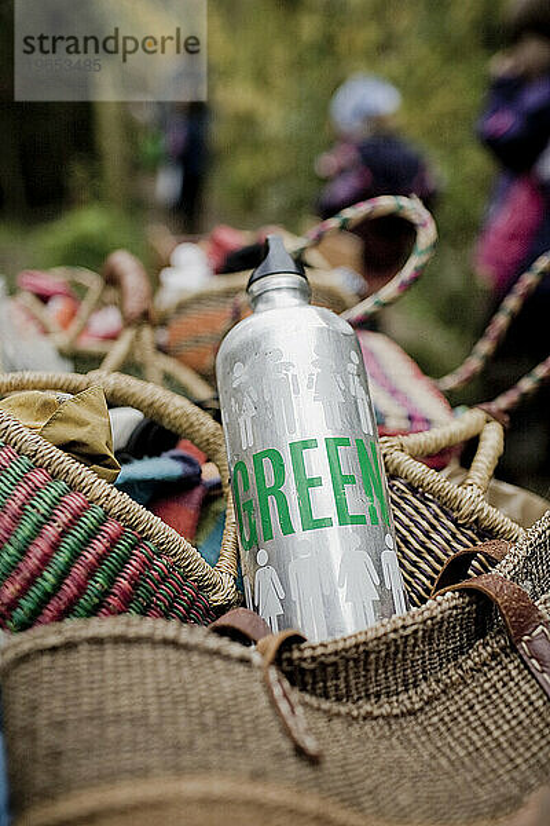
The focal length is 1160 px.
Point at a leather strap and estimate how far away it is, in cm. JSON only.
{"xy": [271, 672], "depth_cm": 50.8}
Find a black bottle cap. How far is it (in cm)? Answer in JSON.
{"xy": [277, 260], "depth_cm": 65.5}
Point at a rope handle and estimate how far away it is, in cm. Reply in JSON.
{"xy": [413, 260], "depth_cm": 77.8}
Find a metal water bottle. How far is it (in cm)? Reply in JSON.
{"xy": [304, 461], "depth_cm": 59.3}
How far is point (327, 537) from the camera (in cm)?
58.5
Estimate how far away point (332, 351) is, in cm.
62.0
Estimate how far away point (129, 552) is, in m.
0.575
